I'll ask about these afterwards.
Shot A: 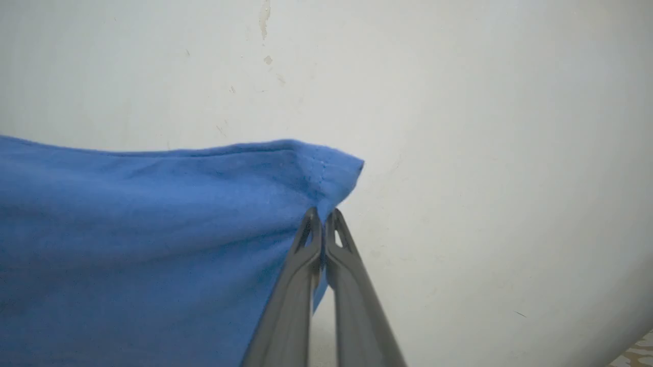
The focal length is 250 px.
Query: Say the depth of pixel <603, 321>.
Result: 47.3 cm
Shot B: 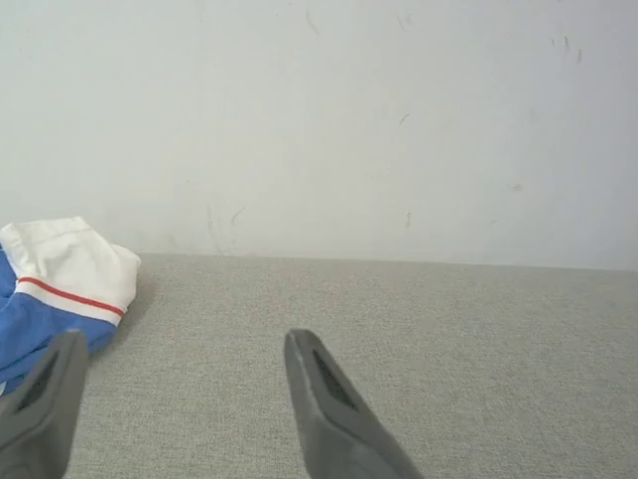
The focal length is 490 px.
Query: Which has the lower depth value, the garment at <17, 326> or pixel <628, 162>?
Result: The garment at <17, 326>
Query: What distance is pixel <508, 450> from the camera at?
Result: 28.9 cm
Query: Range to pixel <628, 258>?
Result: 72.5 cm
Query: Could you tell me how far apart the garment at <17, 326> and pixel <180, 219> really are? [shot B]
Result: 40.2 cm
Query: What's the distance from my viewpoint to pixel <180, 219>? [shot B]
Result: 66.6 cm
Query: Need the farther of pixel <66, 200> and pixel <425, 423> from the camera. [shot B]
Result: Pixel <66, 200>
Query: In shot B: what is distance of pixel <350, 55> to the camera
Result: 60.4 cm
